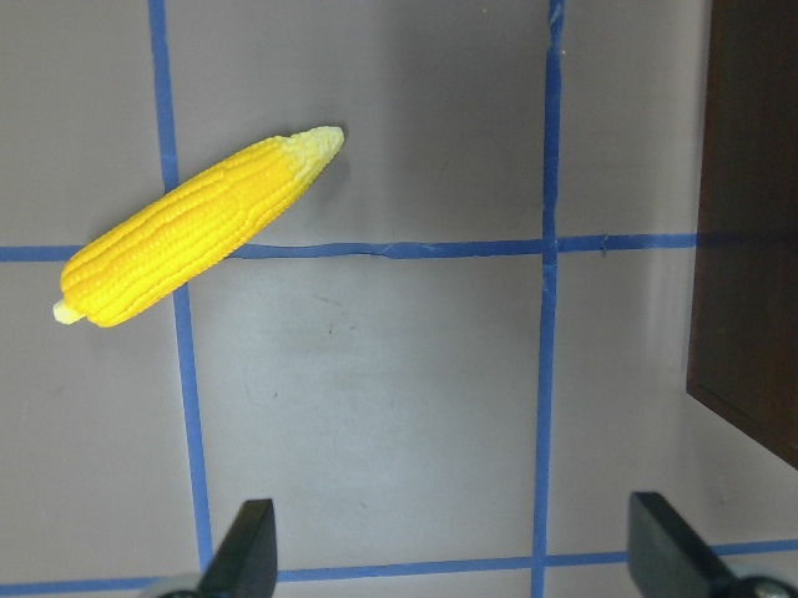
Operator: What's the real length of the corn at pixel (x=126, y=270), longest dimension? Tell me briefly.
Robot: Maybe 7.8 in.
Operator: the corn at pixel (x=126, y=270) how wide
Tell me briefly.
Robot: I'd put it at 1.8 in.
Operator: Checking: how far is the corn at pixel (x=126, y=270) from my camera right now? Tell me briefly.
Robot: Maybe 12.7 in.
